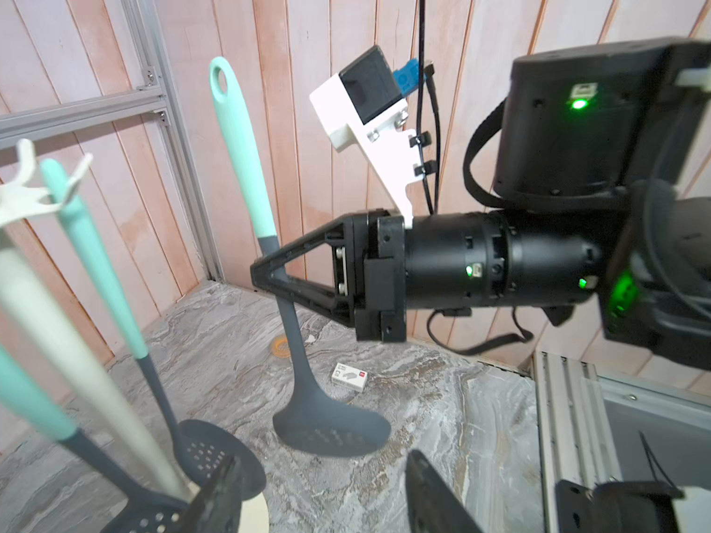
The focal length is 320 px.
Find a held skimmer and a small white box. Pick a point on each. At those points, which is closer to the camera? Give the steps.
Held skimmer: at (244, 159), depth: about 18.8 cm
Small white box: at (350, 377), depth: about 52.6 cm
Comparison: 18.8 < 52.6
Answer: held skimmer
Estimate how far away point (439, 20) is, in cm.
39.3
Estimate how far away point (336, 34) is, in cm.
44.5
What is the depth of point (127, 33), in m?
0.53
